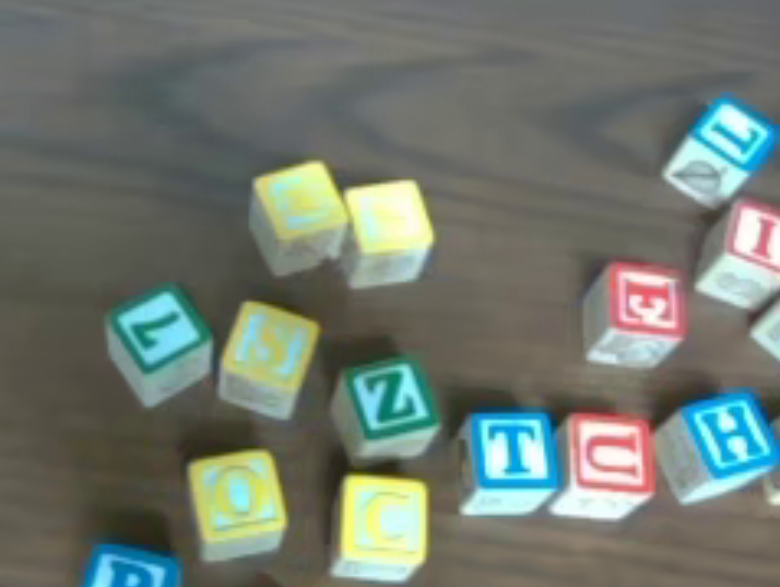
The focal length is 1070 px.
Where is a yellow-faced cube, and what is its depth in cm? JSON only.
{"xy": [385, 503], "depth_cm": 37.6}
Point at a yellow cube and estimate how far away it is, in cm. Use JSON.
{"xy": [237, 500], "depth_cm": 37.2}
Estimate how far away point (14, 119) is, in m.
0.46
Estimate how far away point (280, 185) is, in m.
0.42
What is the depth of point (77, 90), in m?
0.47
